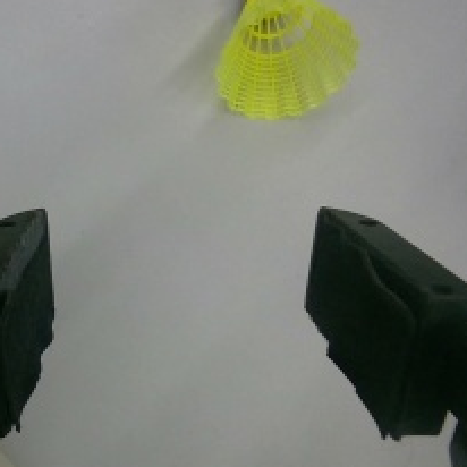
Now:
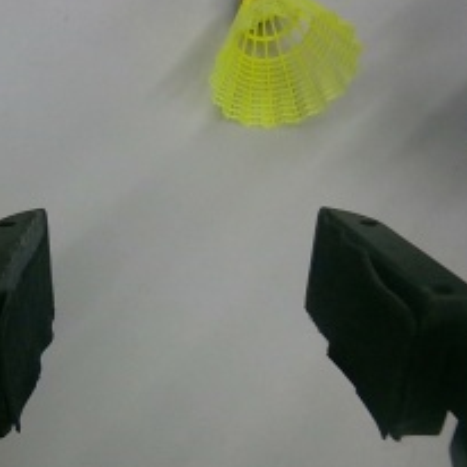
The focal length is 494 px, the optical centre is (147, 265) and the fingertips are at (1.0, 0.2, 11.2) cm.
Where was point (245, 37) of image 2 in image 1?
[250, 34]
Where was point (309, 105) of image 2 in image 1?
[310, 98]
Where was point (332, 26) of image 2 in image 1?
[331, 22]
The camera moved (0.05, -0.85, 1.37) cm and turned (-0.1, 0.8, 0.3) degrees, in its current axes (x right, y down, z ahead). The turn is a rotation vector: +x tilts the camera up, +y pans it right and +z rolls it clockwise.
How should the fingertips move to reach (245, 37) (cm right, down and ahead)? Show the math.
Match in image 1: (250, 34)
Lens distortion: small
Corrected for the turn = (250, 34) rotated by (0.1, -0.8, -0.3) degrees = (242, 33)
Disparity in y = 33 - 37 = -4 px, too small to triangulate
Estimated depth ≈ 24.5 cm
Right of the camera = (x - centre x) × depth / focal length = (245 - 147) × 24.5 / 494 = 4.9 cm
Down from the camera = (y - centre y) × depth / focal length = (37 - 265) × 24.5 / 494 = -11.3 cm
Offset = (right, down, depth) - fingertips = (4.9, -11.3, 24.5) - (1.0, 0.2, 11.2) = (3.9, -11.5, 13.3) cm
If I closed now, would that point be between the fingertips? no
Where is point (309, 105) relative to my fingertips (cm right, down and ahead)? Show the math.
Match in image 1: (310, 98)
Lens distortion: small
Corrected for the turn = (310, 98) rotated by (0.1, -0.8, -0.3) degrees = (302, 97)
Disparity in y = 97 - 105 = -8 px, too small to triangulate
Estimated depth ≈ 24.2 cm
Right of the camera = (x - centre x) × depth / focal length = (309 - 147) × 24.2 / 494 = 7.9 cm
Down from the camera = (y - centre y) × depth / focal length = (105 - 265) × 24.2 / 494 = -7.8 cm
Offset = (right, down, depth) - fingertips = (7.9, -7.8, 24.2) - (1.0, 0.2, 11.2) = (6.9, -8.0, 13.0) cm
If I closed now, would that point be between the fingertips? no
